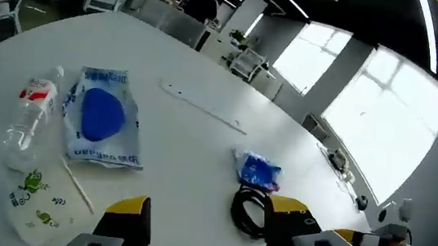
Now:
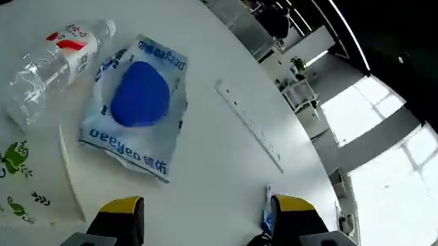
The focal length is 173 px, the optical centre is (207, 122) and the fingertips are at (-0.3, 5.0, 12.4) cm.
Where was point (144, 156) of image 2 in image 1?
[118, 156]
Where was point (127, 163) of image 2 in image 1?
[107, 164]
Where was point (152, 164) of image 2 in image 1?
[126, 160]
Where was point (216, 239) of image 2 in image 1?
[202, 201]
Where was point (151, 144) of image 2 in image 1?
[121, 146]
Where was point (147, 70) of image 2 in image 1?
[98, 93]
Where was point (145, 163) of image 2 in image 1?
[121, 160]
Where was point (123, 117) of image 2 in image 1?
[94, 134]
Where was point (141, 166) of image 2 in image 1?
[118, 163]
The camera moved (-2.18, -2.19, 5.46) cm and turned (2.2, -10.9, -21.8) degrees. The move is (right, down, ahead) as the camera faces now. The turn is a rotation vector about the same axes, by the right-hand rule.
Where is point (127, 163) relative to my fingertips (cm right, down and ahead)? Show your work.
In image 1: (107, 164)
Lens distortion: too large to triangulate
Depth by eye ≈ 14.6 cm
Right of the camera ≈ -7.5 cm
Down from the camera ≈ 3.8 cm
From the fingertips = (right, down, depth) - fingertips = (-7.5, 3.8, 14.6) - (-0.3, 5.0, 12.4) = (-7.2, -1.2, 2.2) cm
Between the fingers? no
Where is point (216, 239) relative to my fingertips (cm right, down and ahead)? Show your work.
In image 1: (202, 201)
Lens distortion: too large to triangulate
Depth by eye ≈ 18.5 cm
Right of the camera ≈ 1.1 cm
Down from the camera ≈ 15.2 cm
From the fingertips = (right, down, depth) - fingertips = (1.1, 15.2, 18.5) - (-0.3, 5.0, 12.4) = (1.4, 10.2, 6.1) cm
Between the fingers? no
